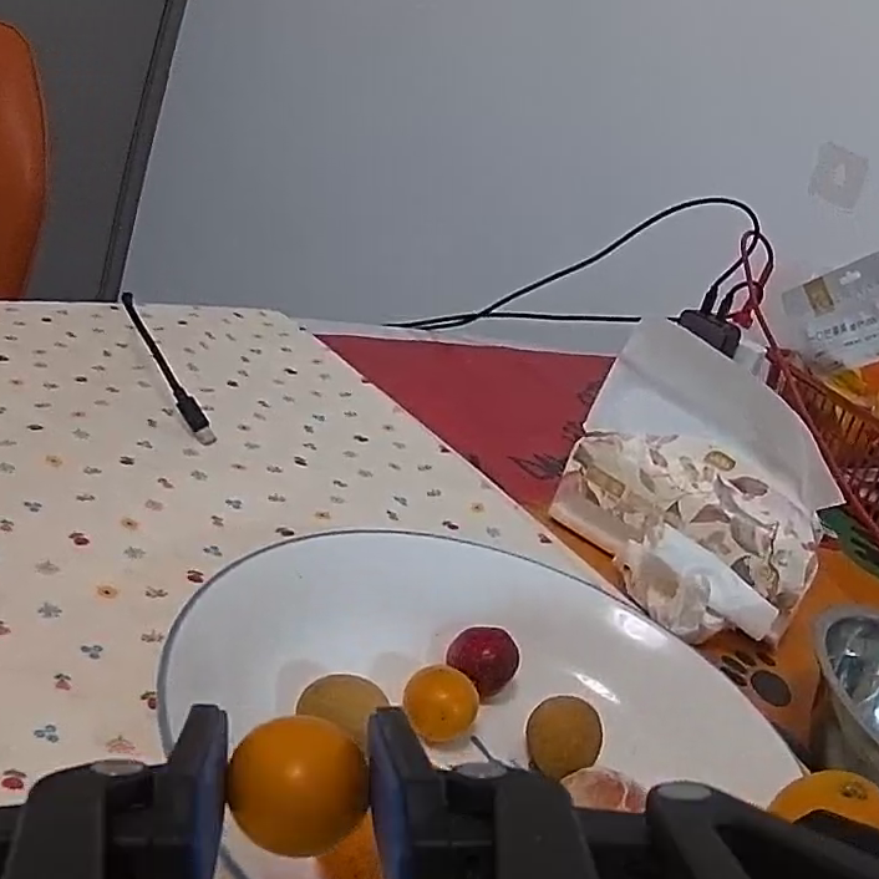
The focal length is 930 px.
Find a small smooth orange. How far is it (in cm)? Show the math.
Location: (440, 702)
Edge pixels: (424, 668), (458, 736)
Apparent size = √((458 - 424)² + (736 - 668)²) = 76 px
Physical size ≈ 2.4 cm
Distance from the camera = focal length · physical size / apparent size = 930 · 2.4 / 76 = 29.4 cm
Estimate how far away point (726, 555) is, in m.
0.423
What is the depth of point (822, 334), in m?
0.721
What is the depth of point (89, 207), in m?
1.809
